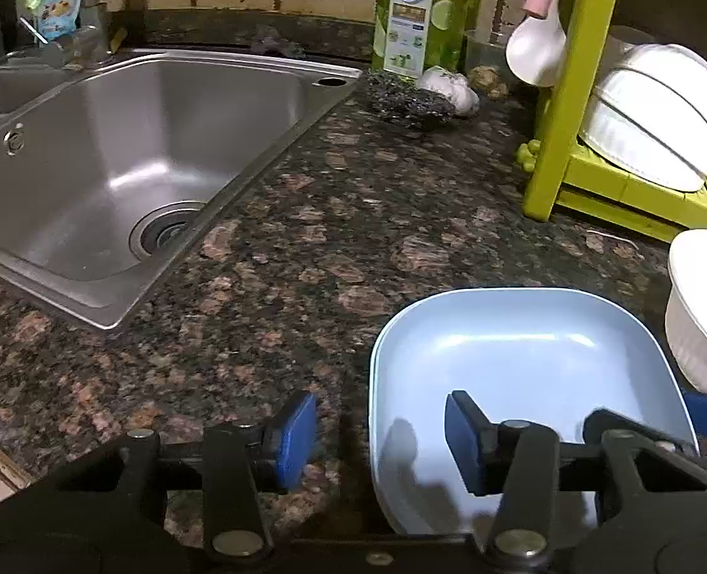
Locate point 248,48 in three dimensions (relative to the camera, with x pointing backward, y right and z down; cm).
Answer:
(-59.7, -15.0, -33.0)

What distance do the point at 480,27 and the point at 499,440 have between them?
0.55 meters

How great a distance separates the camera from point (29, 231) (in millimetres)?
533

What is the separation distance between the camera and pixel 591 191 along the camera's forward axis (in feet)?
1.01

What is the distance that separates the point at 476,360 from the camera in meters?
0.21

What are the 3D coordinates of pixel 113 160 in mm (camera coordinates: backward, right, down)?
(-641, -364, -189)

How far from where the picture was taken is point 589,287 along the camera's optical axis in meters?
0.28

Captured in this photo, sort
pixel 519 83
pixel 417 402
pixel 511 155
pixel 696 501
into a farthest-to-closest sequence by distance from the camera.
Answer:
pixel 519 83 → pixel 511 155 → pixel 417 402 → pixel 696 501

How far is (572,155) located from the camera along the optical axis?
0.981ft

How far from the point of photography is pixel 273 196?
1.100 feet

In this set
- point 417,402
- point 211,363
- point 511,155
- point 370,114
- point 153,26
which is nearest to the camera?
point 417,402

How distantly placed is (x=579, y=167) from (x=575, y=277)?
0.08 meters

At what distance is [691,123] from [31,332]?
0.44m

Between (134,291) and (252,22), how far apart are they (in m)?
0.49

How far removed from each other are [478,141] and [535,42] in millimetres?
110

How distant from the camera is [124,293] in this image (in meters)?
0.25

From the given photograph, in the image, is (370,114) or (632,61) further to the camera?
(370,114)

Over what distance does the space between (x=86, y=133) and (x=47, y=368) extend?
0.51 meters

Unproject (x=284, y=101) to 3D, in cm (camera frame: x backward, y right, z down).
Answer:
(-56.5, -8.8, -23.2)

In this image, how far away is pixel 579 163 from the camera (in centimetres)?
29.9

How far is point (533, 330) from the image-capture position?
0.702 ft

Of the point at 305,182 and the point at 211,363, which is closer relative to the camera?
the point at 211,363

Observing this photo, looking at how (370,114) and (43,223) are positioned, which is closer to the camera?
(370,114)
